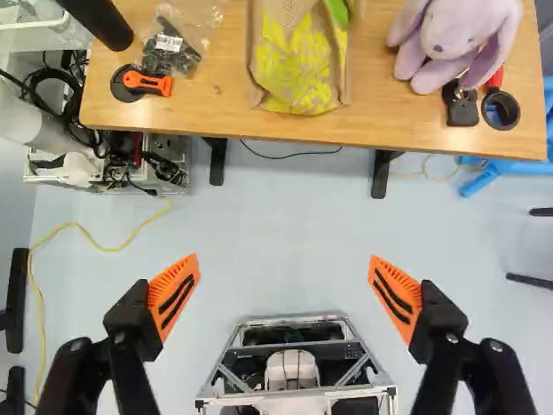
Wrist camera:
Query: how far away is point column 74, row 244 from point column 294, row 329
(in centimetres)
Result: 127.9 centimetres
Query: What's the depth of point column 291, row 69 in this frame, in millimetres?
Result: 294 millimetres
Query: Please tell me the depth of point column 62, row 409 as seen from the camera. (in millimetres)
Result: 74 millimetres
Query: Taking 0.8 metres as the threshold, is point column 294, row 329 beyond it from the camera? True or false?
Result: True
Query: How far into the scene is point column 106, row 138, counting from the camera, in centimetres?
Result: 78.0 centimetres
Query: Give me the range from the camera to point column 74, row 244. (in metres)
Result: 1.183 metres
